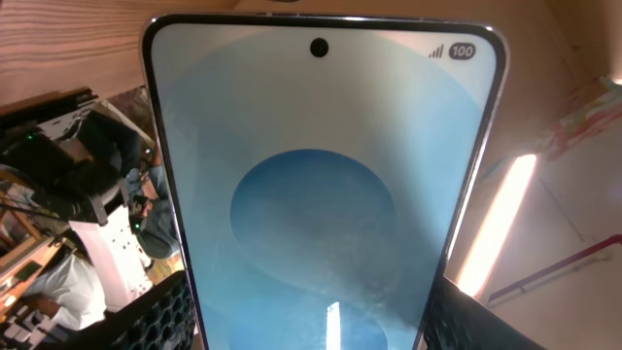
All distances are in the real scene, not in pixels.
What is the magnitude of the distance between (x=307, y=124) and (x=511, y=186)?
2.810m

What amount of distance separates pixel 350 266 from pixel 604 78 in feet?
3.394

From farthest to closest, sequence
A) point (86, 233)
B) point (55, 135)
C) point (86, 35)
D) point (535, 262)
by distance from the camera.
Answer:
1. point (535, 262)
2. point (55, 135)
3. point (86, 233)
4. point (86, 35)

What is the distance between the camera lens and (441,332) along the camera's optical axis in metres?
0.081

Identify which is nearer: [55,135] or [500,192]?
[55,135]

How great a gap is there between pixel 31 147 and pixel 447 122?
528 millimetres

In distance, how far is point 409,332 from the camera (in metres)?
0.091

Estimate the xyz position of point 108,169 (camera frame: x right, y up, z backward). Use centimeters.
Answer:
(-29.5, 1.0, -45.5)

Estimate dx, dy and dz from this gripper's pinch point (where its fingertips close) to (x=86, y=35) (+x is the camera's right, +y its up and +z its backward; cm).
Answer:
(-28.4, 21.2, -29.9)

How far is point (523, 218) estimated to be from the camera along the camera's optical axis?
8.806 ft

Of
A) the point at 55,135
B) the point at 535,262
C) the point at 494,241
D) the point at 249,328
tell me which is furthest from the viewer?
the point at 535,262

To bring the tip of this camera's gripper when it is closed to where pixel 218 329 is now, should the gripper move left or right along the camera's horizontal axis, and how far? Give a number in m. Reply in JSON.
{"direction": "left", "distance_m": 0.027}

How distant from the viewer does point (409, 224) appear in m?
0.075

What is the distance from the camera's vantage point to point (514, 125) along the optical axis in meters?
0.850

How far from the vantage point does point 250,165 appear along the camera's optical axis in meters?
0.070

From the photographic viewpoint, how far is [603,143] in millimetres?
2565

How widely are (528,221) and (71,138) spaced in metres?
3.130

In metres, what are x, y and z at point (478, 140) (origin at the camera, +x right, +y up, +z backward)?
(0.035, 0.007, -0.065)

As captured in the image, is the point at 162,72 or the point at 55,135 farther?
the point at 55,135

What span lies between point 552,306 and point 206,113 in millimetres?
3019

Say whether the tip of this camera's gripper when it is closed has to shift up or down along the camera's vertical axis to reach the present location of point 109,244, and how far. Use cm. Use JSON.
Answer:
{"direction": "down", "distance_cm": 6.5}

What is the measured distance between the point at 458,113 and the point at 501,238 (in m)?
2.687

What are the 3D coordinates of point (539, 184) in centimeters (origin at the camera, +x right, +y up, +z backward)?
(199.8, -7.0, -272.9)

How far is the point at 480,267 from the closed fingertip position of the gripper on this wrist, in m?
2.641

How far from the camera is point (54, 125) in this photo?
18.00 inches

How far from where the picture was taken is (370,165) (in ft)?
0.225

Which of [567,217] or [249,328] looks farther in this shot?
[567,217]
